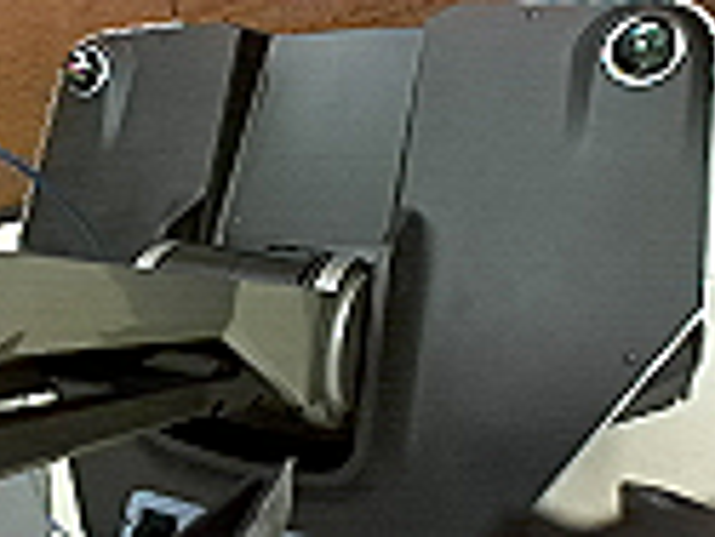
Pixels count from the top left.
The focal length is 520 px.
Of pixel x=637, y=197 and pixel x=191, y=499, the camera is closer to pixel x=637, y=197.
In camera coordinates, pixel x=592, y=437 has a depth of 353 millimetres.
Looking through the camera, pixel x=660, y=54 is about 371 millimetres away.
